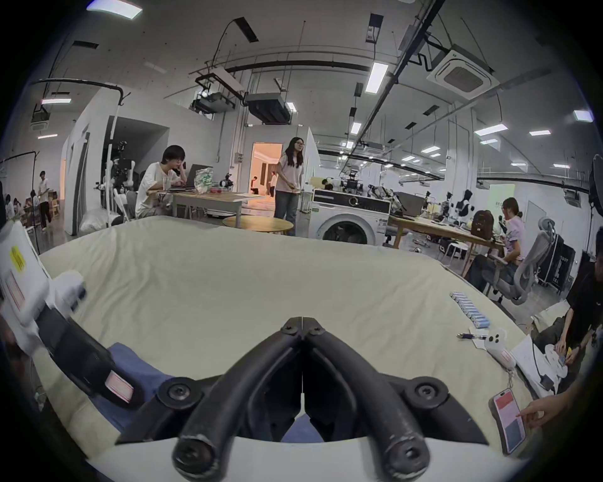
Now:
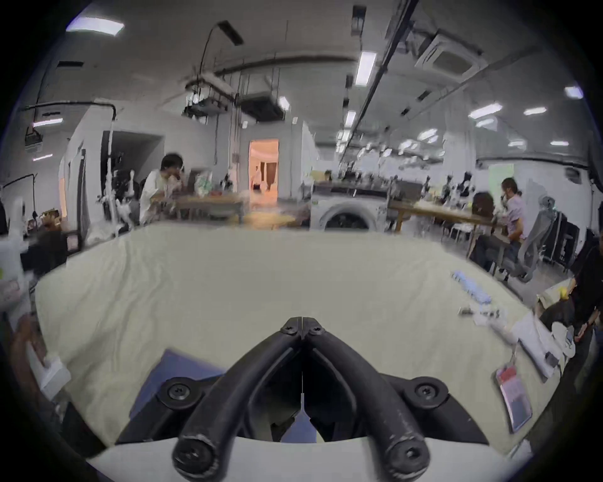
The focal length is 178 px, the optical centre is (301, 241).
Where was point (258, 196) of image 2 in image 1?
[257, 199]
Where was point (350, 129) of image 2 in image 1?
[354, 139]
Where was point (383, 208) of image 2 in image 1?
[384, 221]
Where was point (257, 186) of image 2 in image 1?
[256, 189]
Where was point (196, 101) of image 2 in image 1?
[205, 95]
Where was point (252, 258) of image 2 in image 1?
[248, 263]
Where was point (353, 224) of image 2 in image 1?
[350, 237]
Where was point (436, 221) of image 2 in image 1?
[432, 239]
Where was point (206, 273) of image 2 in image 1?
[198, 274]
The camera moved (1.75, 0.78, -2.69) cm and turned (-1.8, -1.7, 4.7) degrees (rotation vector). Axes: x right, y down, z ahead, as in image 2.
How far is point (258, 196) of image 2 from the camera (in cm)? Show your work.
Same point in image 1: (257, 199)
Lens distortion: small
Corrected for the turn = (257, 199) rotated by (1.8, 1.7, -4.7) degrees = (259, 197)
Parallax in x = 259 - 258 = 1 px, too small to triangulate
Depth by eye ≈ 653.8 cm
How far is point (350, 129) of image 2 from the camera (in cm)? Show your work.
Same point in image 1: (354, 139)
Lens distortion: too large to triangulate
Depth by eye ≈ 676.3 cm
